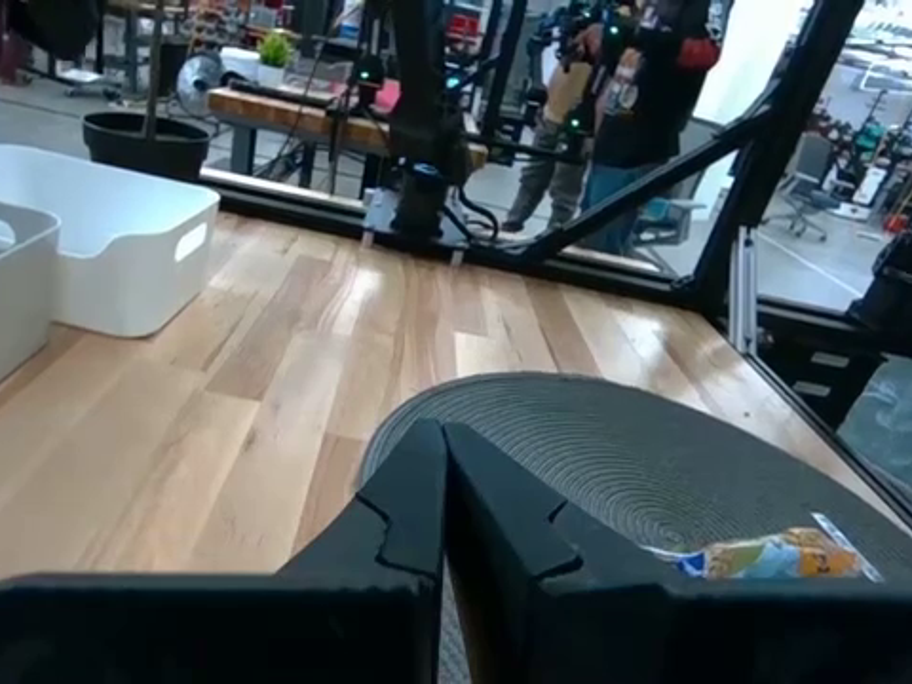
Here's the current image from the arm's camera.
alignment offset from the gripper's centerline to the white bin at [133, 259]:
18.1 centimetres left / 2.7 centimetres down.
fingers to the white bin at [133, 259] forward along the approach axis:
29.7 centimetres.
